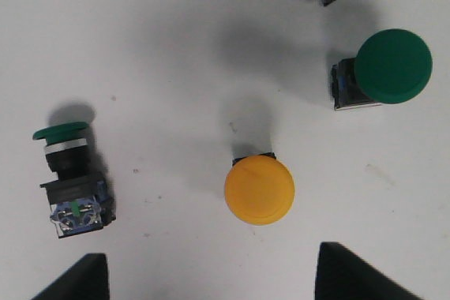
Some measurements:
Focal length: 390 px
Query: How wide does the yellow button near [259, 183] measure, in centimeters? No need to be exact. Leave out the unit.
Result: 4
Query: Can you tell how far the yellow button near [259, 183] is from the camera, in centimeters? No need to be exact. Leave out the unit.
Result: 21
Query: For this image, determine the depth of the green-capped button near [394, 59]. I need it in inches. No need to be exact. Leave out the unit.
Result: 8
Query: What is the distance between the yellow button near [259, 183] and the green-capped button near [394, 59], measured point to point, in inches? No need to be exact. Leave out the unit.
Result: 4
